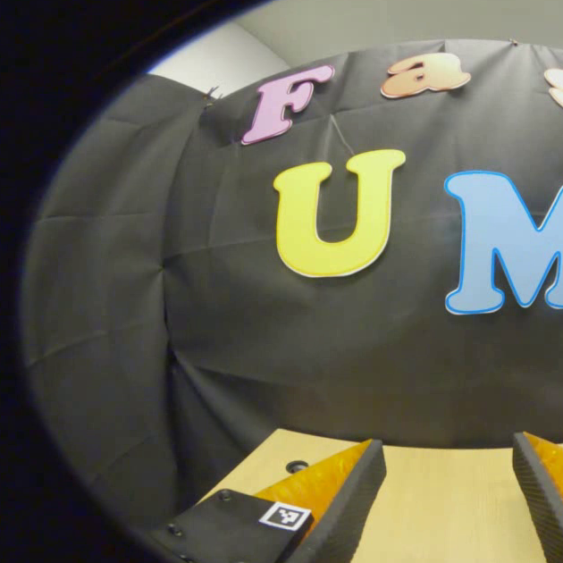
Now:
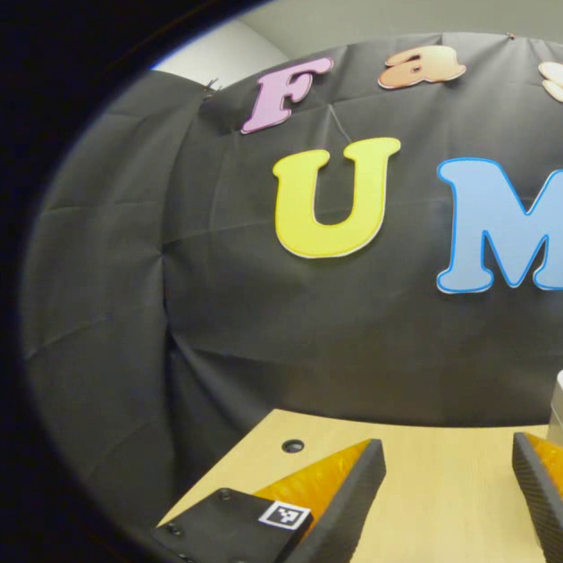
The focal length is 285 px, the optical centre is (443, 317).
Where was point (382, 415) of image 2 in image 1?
[389, 437]
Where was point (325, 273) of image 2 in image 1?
[329, 292]
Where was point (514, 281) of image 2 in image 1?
[525, 301]
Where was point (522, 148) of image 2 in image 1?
[531, 160]
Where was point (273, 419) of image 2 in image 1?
[276, 439]
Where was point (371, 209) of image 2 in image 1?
[376, 225]
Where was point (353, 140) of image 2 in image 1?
[356, 152]
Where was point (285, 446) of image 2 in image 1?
[289, 466]
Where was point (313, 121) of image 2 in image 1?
[314, 132]
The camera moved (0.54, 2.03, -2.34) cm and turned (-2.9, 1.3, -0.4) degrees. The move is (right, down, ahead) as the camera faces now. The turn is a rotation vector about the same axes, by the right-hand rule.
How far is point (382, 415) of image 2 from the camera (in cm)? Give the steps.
Match in image 1: (389, 437)
Lens distortion: too large to triangulate
Depth ≈ 65.2 cm
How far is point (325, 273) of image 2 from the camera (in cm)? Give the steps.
Match in image 1: (329, 292)
Lens distortion: too large to triangulate
Depth ≈ 58.5 cm
